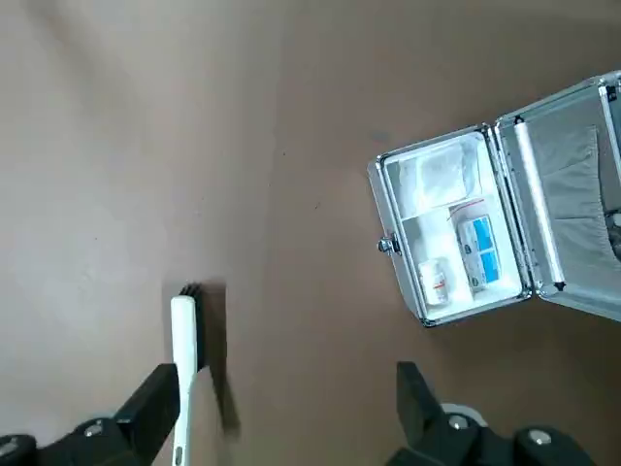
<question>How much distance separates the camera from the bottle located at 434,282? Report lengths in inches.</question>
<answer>20.4 inches</answer>
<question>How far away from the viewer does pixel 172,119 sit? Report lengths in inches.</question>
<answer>24.3 inches</answer>
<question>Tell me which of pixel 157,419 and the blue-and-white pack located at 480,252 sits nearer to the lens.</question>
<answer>pixel 157,419</answer>
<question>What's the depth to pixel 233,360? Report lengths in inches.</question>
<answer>25.6 inches</answer>
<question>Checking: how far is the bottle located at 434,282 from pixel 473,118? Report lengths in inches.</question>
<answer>11.1 inches</answer>
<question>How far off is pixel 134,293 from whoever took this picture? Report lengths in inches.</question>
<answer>25.4 inches</answer>
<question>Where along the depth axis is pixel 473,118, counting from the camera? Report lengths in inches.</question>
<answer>23.8 inches</answer>
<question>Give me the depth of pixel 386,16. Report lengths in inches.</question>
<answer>23.4 inches</answer>
